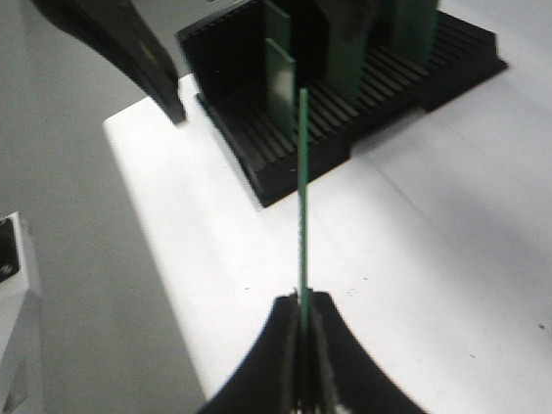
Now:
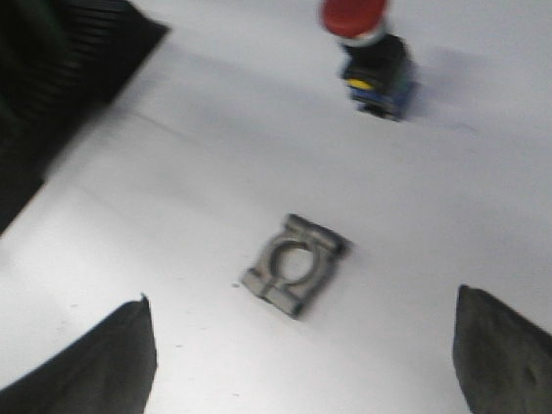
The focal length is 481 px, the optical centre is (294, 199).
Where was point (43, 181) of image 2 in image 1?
[349, 157]
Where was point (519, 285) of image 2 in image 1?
out of view
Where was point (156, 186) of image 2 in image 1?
[464, 205]
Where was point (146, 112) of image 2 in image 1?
[462, 131]
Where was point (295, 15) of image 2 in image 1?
out of view
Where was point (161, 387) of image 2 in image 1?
[459, 389]
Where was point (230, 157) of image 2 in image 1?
[551, 208]
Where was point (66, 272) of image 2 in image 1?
[364, 247]
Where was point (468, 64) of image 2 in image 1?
out of view
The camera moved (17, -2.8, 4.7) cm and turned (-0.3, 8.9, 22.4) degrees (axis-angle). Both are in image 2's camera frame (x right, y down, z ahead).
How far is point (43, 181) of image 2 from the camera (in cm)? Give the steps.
Match in image 1: (349, 157)
Lens distortion: small
With the camera's turn undone = (349, 157) rotated by (0.3, -8.9, -22.4) degrees = (255, 151)
Disparity in x = 255 − 43 = 212 px
Pixels from centre = 255 − 294 = -39 px
Depth = (focal length × move right − pixels from centre × move ahead) / disparity = (481 × 17 − (-39) × 4.7) / 212 = (8177 − (-183.3)) / 212 = 8360.3 / 212 = 39.4 cm
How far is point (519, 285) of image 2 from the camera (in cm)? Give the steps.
Match in image 1: out of view, so can't triangulate
Depth ≈ 23.6 cm
